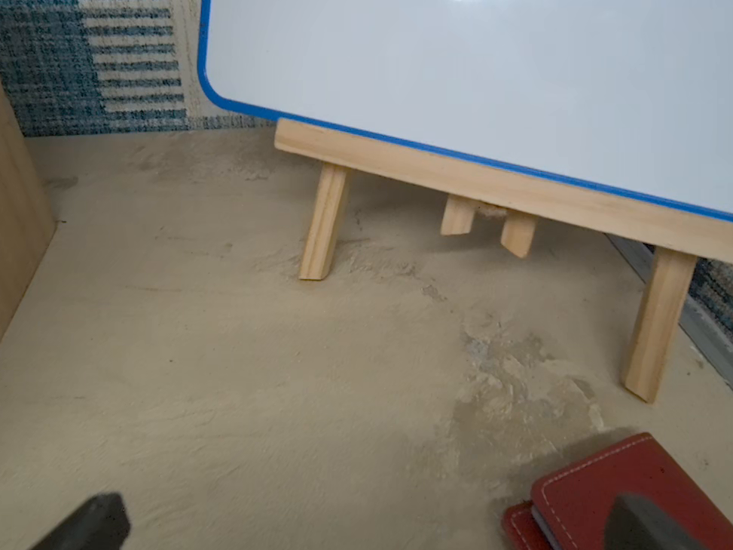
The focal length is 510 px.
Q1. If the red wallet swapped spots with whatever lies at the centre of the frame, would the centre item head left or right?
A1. right

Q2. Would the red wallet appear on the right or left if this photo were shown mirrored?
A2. left

